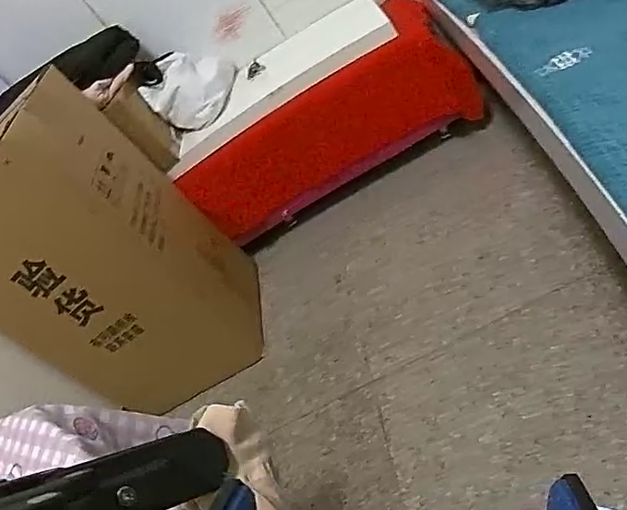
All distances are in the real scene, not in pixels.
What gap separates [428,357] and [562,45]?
663 mm

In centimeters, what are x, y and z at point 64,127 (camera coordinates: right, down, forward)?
(-52.8, -27.9, 110.6)

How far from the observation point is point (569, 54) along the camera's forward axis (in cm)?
82.1

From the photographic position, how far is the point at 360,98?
1.375 metres

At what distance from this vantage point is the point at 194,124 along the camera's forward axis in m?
1.501

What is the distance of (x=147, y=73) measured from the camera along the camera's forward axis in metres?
1.470

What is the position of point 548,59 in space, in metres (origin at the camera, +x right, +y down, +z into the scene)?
(0.366, -0.330, 0.836)

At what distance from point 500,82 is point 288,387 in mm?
813

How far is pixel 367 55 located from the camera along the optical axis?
1330mm

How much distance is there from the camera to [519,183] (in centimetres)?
129.0

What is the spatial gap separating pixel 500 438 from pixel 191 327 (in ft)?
2.459

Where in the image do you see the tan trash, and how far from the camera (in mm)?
(252, 456), 168 mm

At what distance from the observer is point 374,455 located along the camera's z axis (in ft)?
3.498

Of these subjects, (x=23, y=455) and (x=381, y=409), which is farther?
(x=381, y=409)

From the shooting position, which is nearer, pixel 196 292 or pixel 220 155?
pixel 196 292

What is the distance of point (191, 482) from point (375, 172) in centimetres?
151.3

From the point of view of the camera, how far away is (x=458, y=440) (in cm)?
98.5

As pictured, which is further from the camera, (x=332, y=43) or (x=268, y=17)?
(x=268, y=17)
